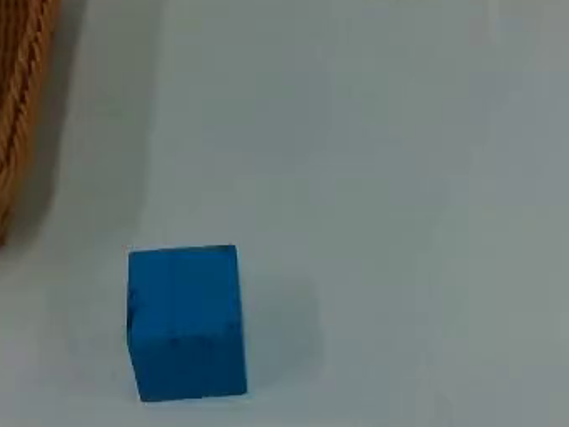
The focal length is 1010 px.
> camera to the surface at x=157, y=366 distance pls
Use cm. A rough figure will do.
44 centimetres
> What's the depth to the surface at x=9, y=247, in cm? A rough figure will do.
53 centimetres
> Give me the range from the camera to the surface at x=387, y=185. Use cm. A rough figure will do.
55 centimetres
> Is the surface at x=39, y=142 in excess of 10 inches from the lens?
Yes
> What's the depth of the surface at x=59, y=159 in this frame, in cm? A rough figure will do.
57 centimetres
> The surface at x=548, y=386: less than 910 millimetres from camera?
Yes
